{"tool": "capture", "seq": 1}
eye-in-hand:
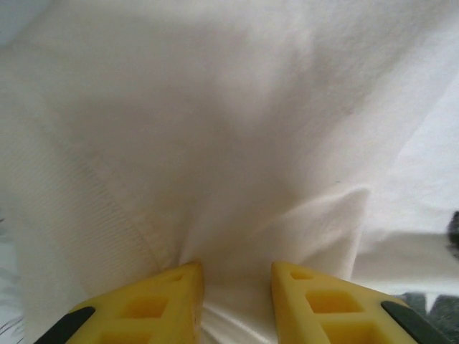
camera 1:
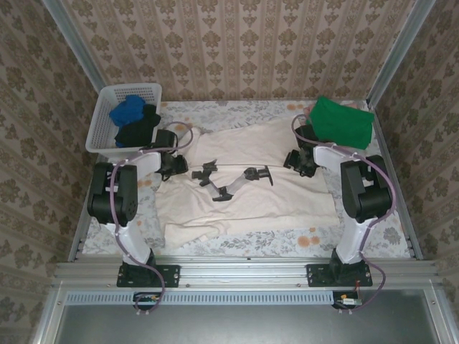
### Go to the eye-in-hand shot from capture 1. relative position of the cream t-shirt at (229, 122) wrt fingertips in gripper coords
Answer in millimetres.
Left by 3 millimetres, up by 46 millimetres, forward by 24 millimetres.

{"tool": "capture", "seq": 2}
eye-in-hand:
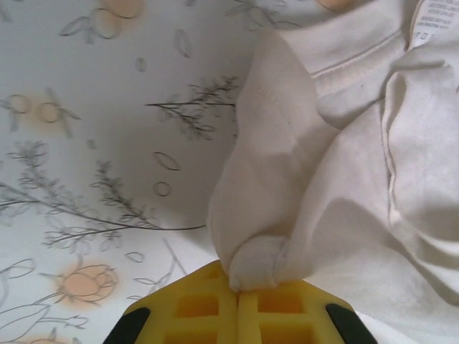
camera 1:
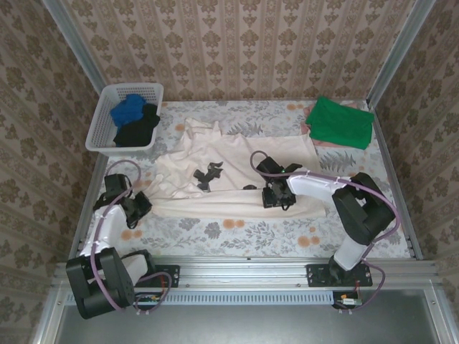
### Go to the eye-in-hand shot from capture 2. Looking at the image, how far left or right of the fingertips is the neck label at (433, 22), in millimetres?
Right by 93 millimetres.

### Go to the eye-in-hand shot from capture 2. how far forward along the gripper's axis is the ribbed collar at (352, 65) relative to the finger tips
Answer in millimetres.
63 millimetres.

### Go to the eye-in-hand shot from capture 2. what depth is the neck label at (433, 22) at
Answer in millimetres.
130 millimetres.

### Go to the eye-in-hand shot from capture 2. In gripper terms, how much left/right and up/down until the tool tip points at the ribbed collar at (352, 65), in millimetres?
Right by 51 millimetres, up by 61 millimetres.

